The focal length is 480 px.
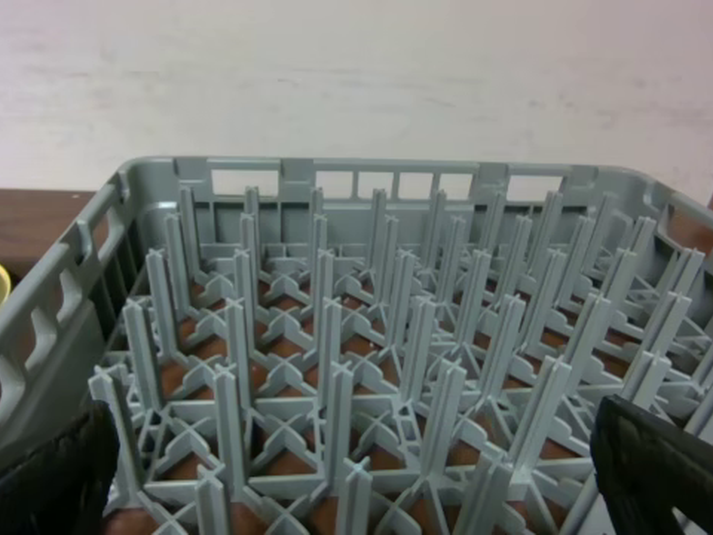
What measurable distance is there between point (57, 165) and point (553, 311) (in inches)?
22.61

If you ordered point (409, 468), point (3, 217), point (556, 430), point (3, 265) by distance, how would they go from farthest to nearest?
point (3, 217) > point (3, 265) > point (556, 430) > point (409, 468)

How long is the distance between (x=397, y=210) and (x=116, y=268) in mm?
257

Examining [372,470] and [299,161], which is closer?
[372,470]

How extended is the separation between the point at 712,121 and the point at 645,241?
0.975 feet

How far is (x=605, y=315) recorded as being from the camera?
308 millimetres

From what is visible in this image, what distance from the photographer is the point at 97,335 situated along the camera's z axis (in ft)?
1.059

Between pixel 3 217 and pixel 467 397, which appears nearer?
pixel 467 397

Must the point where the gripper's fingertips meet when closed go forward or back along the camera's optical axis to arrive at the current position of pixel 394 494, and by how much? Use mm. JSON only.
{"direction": "forward", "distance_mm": 165}

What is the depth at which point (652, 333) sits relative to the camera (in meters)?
0.345

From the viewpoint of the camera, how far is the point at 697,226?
433mm

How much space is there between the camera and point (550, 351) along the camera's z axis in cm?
36.6

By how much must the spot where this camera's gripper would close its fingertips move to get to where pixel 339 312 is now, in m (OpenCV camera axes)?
(-0.007, -0.010, 0.171)

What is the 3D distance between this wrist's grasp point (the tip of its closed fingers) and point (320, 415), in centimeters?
21.3

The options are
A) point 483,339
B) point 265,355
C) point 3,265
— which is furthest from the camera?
point 3,265

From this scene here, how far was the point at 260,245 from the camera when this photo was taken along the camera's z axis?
45.2cm

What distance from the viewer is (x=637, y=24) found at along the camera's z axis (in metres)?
0.537

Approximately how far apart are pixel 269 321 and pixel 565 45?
0.453 meters

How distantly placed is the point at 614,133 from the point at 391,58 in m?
0.293

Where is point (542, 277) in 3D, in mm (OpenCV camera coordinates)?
(139, 7, 362)

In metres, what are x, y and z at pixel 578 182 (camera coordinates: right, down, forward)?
(0.222, -0.085, 0.486)

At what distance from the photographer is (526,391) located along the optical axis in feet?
1.072

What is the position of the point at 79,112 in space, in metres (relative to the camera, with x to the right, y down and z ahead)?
(-0.318, -0.178, 0.541)

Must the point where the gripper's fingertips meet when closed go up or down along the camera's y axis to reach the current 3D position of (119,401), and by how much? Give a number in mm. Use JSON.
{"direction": "down", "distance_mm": 29}

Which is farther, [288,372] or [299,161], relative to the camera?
[299,161]

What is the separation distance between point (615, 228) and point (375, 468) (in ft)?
1.182

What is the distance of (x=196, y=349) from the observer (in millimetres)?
346
